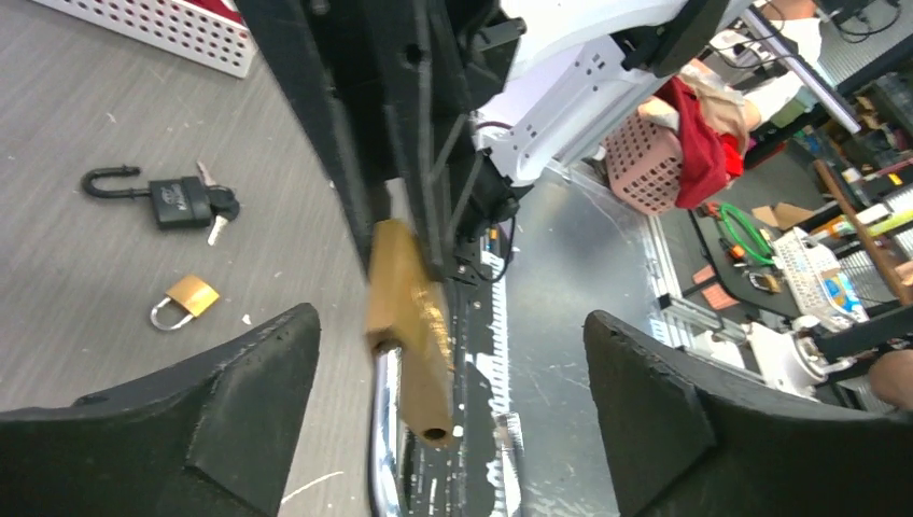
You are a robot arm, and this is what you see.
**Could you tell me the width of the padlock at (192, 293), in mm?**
Close to 34mm.

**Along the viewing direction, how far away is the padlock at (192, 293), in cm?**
The camera is 44.4cm from the padlock at (192, 293).

